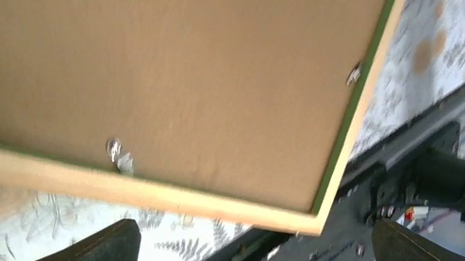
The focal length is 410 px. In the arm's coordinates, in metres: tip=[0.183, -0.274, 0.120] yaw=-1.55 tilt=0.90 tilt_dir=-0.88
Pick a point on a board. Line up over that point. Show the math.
Board: at (48, 47)
Spot straight below the gripper: (125, 158)
Offset right in the image ≈ -0.030 m
Offset up in the image ≈ 0.059 m
Image right, in the arm's axes = (cos(yaw), sin(yaw)) = (cos(-1.55), sin(-1.55)) = (0.021, -1.000)
Image up, in the arm's axes = (-sin(yaw), cos(yaw)) = (1.000, 0.021)
Move = offset right × image right + offset up × image up = -0.030 × (0.021, -1.000) + 0.059 × (1.000, 0.021) = (0.058, 0.031) m
New position = tip + move = (0.183, -0.274) + (0.058, 0.031) = (0.241, -0.243) m
Length of the move = √(0.058² + 0.031²) = 0.066 m
Lined up already (within 0.02 m)? 0.066 ≥ 0.02, so no
